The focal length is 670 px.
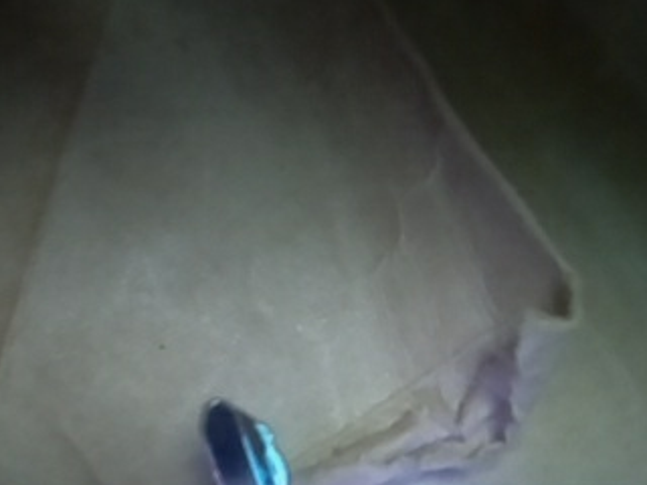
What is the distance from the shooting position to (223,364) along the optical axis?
71 millimetres

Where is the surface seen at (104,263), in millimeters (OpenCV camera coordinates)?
(-24, 2, 72)

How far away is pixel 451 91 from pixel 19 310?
0.056 meters

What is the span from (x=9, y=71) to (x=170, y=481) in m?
0.049

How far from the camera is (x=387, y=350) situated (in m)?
0.074

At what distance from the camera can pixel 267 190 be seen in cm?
7.8

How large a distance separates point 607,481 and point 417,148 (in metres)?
0.045

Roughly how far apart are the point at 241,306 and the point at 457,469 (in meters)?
0.030

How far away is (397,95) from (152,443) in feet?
0.162

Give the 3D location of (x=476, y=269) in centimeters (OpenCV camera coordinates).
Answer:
(1.8, 0.3, 7.8)

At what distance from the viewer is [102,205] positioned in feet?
0.243

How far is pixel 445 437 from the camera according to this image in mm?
72

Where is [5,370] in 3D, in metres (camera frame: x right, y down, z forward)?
(-0.033, 0.013, 0.067)

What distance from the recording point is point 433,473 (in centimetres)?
7.0

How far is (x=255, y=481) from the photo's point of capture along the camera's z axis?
2.55 inches

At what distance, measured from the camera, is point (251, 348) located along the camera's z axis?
2.82 inches

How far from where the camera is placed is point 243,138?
0.079m

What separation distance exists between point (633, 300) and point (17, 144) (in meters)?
0.074
